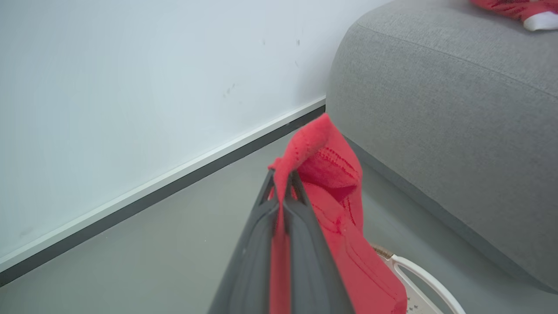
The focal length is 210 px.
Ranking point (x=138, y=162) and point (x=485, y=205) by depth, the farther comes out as point (x=138, y=162).
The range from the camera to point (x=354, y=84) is 40.1 cm.
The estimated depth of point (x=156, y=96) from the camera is 38.5 cm.
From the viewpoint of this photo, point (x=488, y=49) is 27.6 cm away.
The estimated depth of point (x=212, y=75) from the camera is 42.3 cm.
